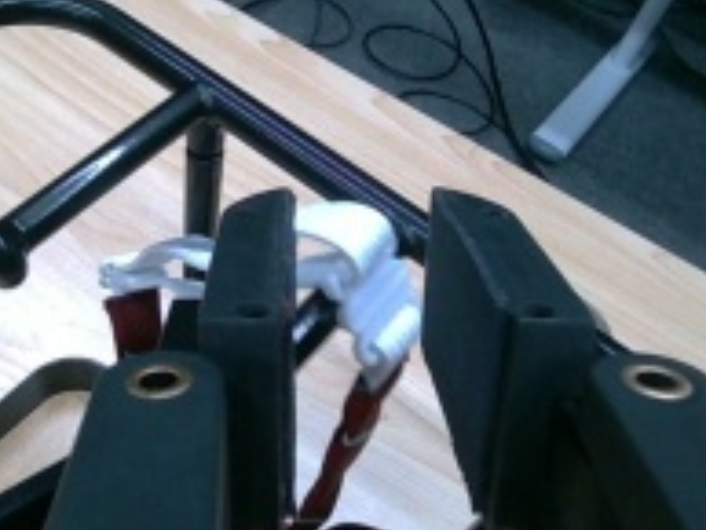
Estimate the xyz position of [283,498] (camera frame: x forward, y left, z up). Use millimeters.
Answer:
(81, 7, -24)

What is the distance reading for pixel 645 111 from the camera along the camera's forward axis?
1.53 m

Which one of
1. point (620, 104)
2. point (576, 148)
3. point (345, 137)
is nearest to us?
point (345, 137)

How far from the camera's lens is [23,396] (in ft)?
0.90

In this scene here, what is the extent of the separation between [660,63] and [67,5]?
65.99 inches

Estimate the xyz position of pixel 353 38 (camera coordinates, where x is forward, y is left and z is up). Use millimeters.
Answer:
(1498, 2, 432)

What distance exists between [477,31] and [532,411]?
160.5cm

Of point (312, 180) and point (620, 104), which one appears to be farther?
point (620, 104)

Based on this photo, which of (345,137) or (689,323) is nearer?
(689,323)

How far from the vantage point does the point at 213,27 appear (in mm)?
452

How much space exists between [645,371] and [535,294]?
0.01 meters

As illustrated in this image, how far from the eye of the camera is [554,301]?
0.08m

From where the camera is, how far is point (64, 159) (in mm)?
370

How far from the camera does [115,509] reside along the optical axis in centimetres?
5.6

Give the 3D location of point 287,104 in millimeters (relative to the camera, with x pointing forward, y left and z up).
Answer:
(427, 36, 87)

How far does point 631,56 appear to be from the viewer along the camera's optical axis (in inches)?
59.99

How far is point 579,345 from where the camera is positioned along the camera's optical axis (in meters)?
0.08

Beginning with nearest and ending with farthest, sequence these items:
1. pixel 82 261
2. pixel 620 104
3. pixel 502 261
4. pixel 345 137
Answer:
pixel 502 261, pixel 82 261, pixel 345 137, pixel 620 104

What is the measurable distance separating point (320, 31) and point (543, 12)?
50.5cm

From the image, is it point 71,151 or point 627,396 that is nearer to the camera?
point 627,396

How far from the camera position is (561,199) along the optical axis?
0.42 metres

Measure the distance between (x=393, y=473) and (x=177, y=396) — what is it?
0.26 meters

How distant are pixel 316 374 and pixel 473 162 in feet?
0.53
